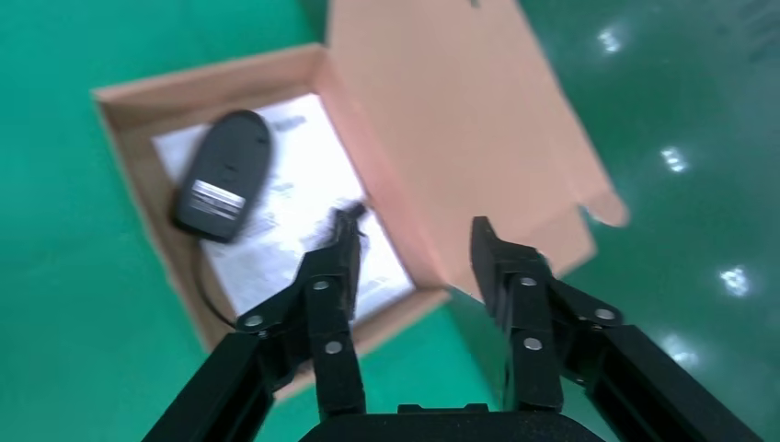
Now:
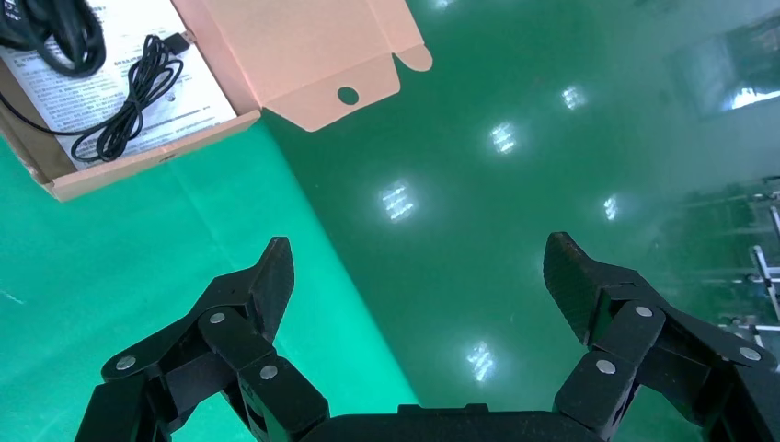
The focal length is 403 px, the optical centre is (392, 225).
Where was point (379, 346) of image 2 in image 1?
out of view
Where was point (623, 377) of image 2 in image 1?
on the gripper
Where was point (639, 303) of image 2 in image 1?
on the gripper
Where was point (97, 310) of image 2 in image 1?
out of view
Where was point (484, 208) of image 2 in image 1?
hidden
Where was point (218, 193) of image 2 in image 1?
[392, 379]
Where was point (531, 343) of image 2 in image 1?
out of view
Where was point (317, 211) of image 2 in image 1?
[493, 390]
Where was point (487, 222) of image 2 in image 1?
hidden
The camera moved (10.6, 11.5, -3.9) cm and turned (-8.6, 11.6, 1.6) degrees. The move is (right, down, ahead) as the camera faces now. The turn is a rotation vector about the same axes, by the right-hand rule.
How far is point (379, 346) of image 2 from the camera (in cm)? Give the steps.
In image 1: out of view, so can't triangulate
Depth by eye ≈ 49.0 cm
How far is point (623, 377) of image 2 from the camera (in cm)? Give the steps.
In image 1: it moves with the camera, so can't triangulate
Depth by eye ≈ 7.8 cm
